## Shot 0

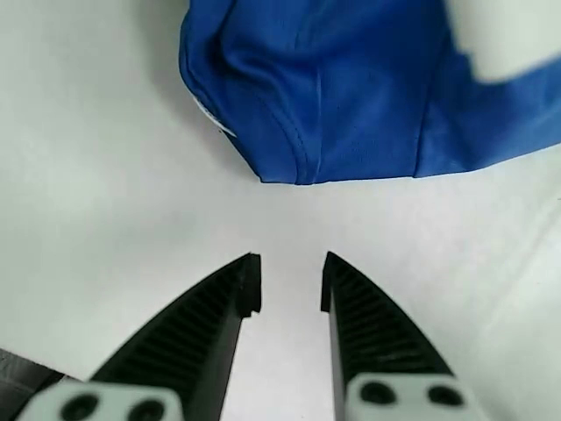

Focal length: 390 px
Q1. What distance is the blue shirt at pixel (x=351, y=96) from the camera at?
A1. Approximately 15.9 cm

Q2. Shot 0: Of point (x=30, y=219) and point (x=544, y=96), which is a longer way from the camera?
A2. Point (x=30, y=219)

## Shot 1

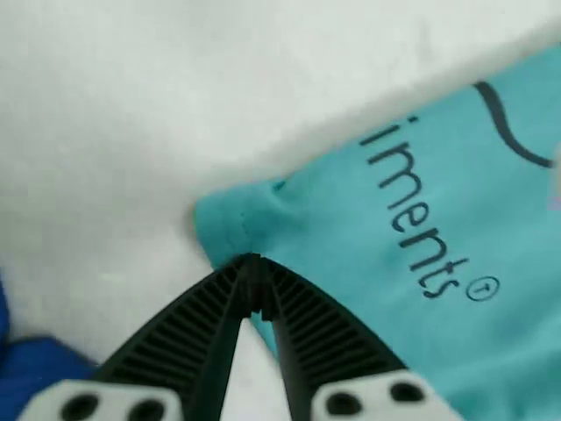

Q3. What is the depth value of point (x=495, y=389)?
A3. Approximately 16.5 cm

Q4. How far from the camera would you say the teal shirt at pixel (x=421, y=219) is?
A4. Approximately 13.8 cm

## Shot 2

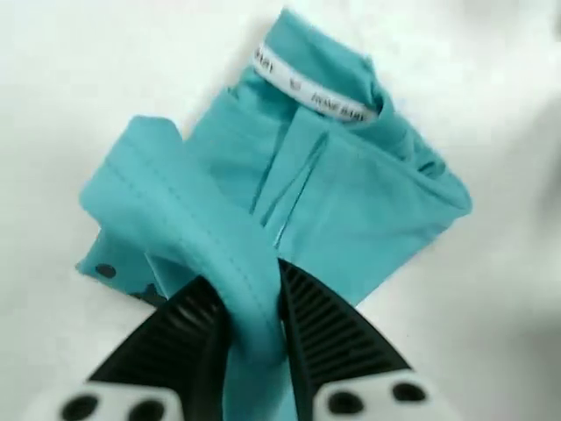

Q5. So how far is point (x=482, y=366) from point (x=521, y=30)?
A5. Approximately 18.7 cm

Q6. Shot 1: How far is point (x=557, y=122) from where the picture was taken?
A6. Approximately 12.7 cm

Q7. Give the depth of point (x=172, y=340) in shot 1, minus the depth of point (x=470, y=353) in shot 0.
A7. -12.0 cm

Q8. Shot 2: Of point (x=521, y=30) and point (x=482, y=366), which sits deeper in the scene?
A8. Point (x=482, y=366)

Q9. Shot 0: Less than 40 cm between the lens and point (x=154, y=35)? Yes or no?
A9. Yes

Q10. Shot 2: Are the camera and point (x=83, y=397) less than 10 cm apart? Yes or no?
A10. Yes

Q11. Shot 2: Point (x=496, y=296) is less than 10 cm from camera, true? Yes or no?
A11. No

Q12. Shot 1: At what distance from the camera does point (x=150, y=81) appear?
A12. Approximately 11.9 cm

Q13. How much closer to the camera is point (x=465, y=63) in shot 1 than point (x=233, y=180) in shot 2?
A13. 8.5 cm

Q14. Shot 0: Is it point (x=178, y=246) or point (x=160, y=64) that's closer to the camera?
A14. Point (x=160, y=64)

